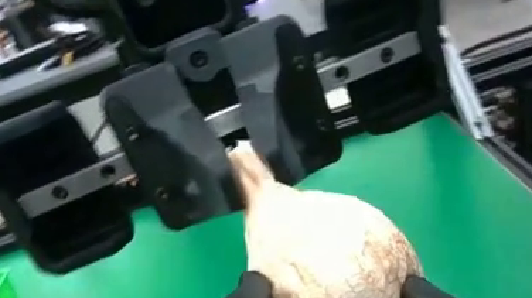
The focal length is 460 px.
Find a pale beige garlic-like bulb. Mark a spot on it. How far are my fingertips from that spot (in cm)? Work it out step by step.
Where the fingertips would meet: at (335, 293), depth ≈ 11.0 cm
Pale beige garlic-like bulb: at (331, 252), depth ≈ 10.3 cm
Ahead = object depth - fingertip depth = 10.3 - 11.0 = -0.7 cm
Right of the fingertips ≈ -0.1 cm
Down from the fingertips ≈ -1.0 cm
Distance = √(ahead² + right² + down²) = √((-0.7)² + (-0.1)² + (-1.0)²) = 1.2 cm
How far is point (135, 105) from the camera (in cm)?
15.3
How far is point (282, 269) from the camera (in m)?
0.105
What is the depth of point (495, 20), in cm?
307.5
